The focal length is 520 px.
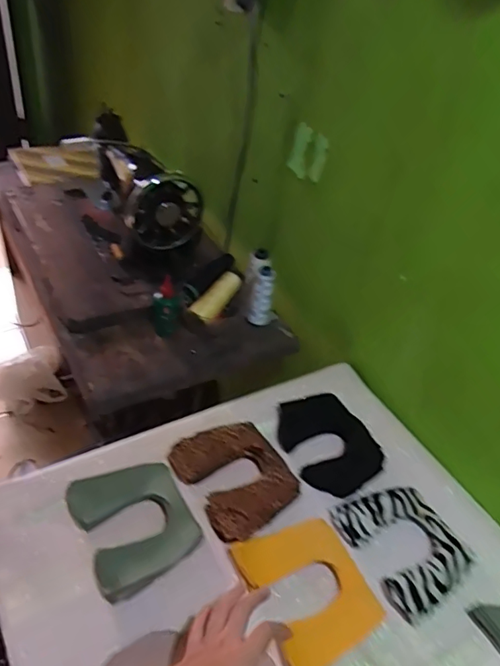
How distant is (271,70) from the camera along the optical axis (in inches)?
36.06

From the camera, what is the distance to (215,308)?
3.058 ft

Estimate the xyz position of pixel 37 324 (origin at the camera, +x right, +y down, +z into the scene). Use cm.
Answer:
(-85.9, -3.3, 209.2)

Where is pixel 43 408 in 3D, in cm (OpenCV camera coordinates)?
(-66.8, 24.5, 166.5)

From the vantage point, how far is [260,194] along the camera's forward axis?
1.062 meters

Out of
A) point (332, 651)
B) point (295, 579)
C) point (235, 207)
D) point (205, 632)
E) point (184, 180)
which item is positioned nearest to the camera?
point (205, 632)

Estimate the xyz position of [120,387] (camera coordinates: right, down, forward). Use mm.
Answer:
(-210, 88, 835)

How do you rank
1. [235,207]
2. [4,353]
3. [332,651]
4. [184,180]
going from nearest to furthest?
[332,651] < [184,180] < [235,207] < [4,353]

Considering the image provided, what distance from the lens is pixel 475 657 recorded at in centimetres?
57.8

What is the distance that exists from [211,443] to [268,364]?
27.0cm

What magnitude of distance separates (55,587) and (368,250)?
0.646m

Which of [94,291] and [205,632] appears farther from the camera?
[94,291]

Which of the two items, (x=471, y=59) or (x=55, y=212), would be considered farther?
(x=55, y=212)

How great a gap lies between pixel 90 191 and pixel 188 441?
29.81 inches

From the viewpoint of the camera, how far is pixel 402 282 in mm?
790

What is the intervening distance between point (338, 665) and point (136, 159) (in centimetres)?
85.2

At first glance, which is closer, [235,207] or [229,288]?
[229,288]

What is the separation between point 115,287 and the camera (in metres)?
0.982

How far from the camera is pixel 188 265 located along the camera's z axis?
3.505 feet

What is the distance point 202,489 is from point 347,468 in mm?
211

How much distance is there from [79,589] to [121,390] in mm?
320

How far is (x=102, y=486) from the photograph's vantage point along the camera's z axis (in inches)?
25.57

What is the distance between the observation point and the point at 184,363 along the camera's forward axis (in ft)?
2.975
